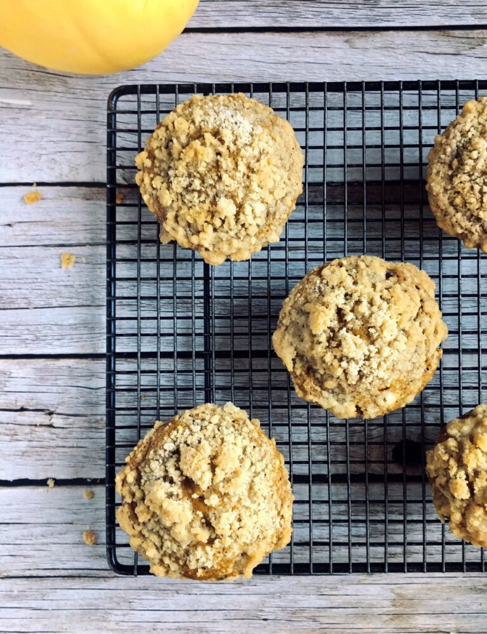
Query: How wide does the baked good at (206, 495) measure in inches? Round it.
Result: Maybe 3 in.
Query: Estimate the camera's range to the baked good at (206, 495). Answer in inches. Round it.
Result: Its depth is about 17 in.
